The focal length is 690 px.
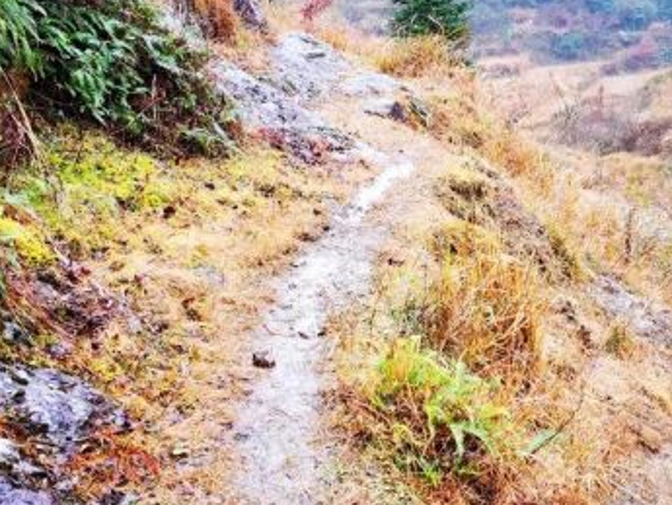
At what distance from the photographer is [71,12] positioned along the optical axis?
5.35 metres

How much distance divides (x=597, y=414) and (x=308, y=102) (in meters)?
5.99

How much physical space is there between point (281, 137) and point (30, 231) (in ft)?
12.4

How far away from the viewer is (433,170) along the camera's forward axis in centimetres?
741

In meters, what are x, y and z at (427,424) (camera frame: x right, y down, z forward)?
(0.43, 0.80, 3.16)

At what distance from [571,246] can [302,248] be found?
376 cm

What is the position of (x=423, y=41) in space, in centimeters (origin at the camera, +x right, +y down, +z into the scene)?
(159, -376, 1257)

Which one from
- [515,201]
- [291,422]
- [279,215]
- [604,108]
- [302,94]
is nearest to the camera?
[291,422]

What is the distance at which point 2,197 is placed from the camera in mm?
3684

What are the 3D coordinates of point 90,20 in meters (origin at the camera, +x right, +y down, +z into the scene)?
(-1.88, -1.78, 5.50)

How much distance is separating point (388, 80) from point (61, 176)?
7.12m

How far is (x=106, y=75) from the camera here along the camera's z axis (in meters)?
5.42

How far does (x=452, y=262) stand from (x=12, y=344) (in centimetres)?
300

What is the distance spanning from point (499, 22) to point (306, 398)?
267 ft

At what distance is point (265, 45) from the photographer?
1029 centimetres

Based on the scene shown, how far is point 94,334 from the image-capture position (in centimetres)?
337

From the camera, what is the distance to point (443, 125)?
1005cm

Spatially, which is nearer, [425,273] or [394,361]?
[394,361]

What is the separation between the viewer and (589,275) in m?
7.41

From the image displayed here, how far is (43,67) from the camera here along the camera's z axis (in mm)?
4954

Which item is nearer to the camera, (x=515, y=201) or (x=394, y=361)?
(x=394, y=361)

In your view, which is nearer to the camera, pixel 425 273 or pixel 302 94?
pixel 425 273

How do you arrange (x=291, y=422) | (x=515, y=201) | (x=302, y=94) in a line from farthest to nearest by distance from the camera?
1. (x=302, y=94)
2. (x=515, y=201)
3. (x=291, y=422)
